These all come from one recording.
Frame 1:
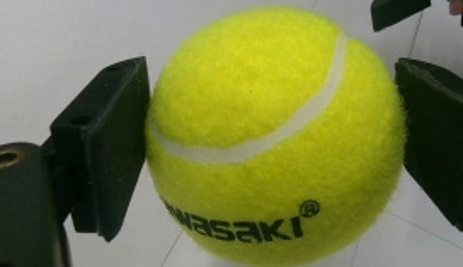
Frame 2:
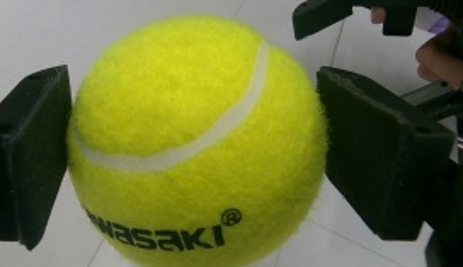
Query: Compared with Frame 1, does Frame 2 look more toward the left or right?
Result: right
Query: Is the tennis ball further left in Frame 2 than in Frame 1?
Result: yes
